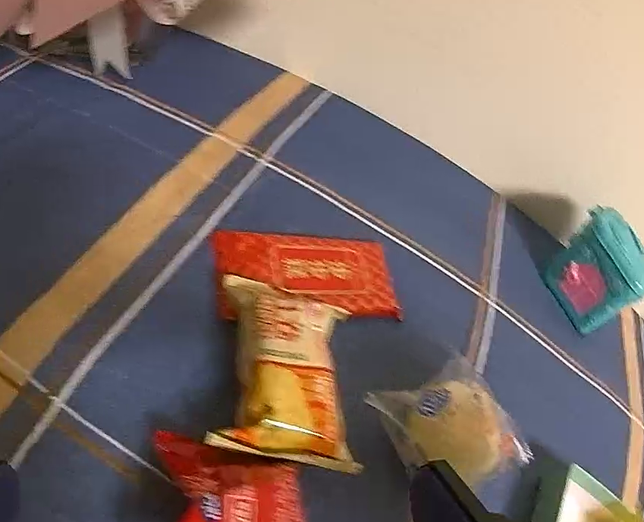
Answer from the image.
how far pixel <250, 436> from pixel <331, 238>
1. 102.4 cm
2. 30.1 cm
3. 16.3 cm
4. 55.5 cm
3. 16.3 cm

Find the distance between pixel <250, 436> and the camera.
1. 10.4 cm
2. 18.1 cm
2. 18.1 cm

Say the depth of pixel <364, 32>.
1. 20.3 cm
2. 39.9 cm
2. 39.9 cm

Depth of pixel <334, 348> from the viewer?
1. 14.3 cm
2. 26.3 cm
2. 26.3 cm

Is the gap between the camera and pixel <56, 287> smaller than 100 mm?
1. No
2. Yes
1. No

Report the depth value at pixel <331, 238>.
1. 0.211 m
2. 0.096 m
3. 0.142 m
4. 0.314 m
4. 0.314 m

